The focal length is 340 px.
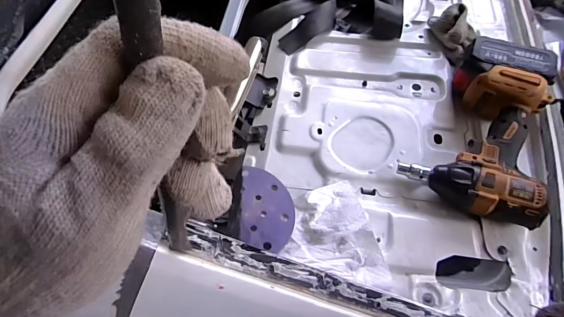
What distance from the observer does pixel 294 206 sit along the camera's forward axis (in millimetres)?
443

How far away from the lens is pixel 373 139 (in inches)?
19.03

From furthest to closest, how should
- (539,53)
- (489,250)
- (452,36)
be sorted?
(452,36) → (539,53) → (489,250)

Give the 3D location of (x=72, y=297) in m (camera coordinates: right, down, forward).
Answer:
(-0.076, 0.051, 0.123)

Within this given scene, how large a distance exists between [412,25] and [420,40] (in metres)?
0.056

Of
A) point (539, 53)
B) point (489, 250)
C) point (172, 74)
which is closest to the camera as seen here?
point (172, 74)

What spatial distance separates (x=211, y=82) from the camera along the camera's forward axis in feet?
0.459

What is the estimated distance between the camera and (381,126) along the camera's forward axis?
0.492 m

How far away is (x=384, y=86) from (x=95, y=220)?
0.501m

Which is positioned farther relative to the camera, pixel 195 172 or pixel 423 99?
pixel 423 99

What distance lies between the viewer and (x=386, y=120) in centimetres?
49.3

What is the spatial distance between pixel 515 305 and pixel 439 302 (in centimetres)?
7.8

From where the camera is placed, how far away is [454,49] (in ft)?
1.815

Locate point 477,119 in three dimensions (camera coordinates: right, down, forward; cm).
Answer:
(28.9, -5.8, 49.9)

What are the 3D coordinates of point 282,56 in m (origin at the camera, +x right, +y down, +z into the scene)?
(0.001, -0.177, 0.587)

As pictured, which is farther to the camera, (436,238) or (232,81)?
(436,238)

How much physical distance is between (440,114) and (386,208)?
188mm

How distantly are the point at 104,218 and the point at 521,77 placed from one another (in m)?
0.513

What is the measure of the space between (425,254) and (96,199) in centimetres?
38.6

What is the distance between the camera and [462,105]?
0.508m

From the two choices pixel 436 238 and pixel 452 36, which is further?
pixel 452 36

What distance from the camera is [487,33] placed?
59.3 cm

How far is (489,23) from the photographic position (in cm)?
60.9
